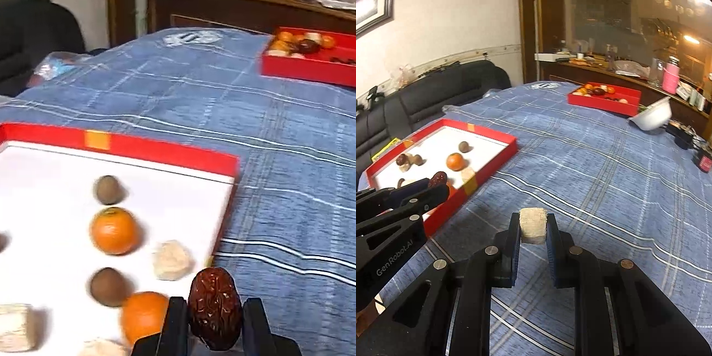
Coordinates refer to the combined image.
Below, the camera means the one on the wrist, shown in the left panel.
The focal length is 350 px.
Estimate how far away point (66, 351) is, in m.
0.18
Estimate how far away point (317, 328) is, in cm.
20.2
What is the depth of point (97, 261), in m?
0.23
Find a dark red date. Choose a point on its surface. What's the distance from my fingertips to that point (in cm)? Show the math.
Where the fingertips would meet: at (206, 311), depth ≈ 13.1 cm
Dark red date: at (215, 315), depth ≈ 11.6 cm
Ahead = object depth − fingertip depth = 11.6 − 13.1 = -1.5 cm
Right of the fingertips ≈ 0.3 cm
Down from the fingertips ≈ -0.2 cm
Total distance = √(ahead² + right² + down²) = √((-1.5)² + 0.3² + (-0.2)²) = 1.5 cm
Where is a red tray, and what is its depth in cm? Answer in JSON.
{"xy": [115, 144], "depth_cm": 31.3}
